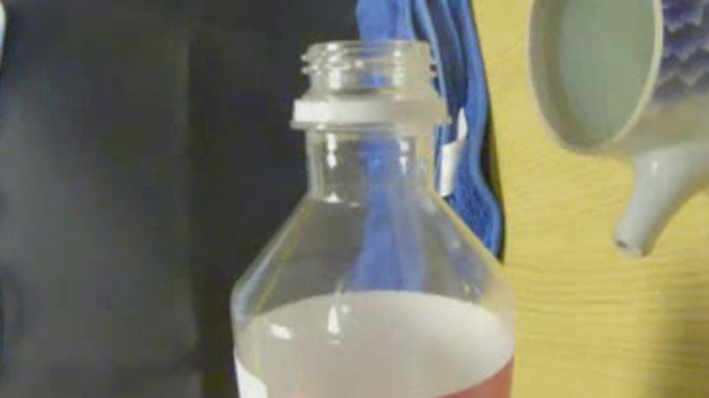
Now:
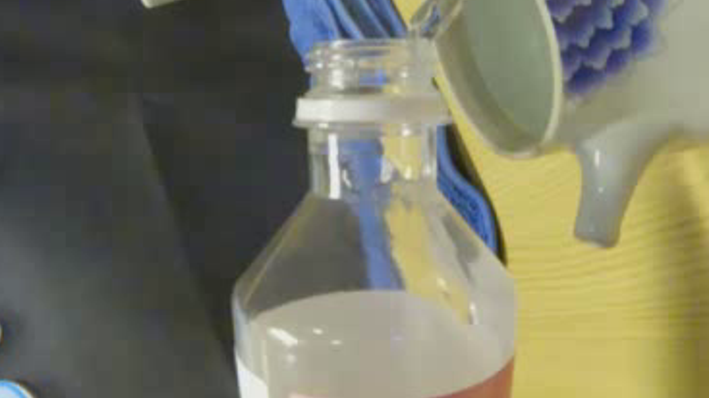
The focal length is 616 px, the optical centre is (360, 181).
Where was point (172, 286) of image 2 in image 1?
[165, 210]
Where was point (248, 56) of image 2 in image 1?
[306, 15]
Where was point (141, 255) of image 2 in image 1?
[143, 175]
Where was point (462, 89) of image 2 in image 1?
[540, 79]
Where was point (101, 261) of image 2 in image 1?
[101, 169]
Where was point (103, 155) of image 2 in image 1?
[140, 69]
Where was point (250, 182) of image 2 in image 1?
[272, 134]
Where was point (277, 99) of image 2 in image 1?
hidden
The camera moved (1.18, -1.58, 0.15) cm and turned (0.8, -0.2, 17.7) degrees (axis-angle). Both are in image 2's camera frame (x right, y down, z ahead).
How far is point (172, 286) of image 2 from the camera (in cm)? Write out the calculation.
Same point in image 1: (165, 210)
Lens distortion: too large to triangulate
Depth by eye ≈ 49.1 cm
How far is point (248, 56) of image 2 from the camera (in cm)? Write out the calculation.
Same point in image 1: (306, 15)
Lens distortion: too large to triangulate
Depth by eye ≈ 56.1 cm
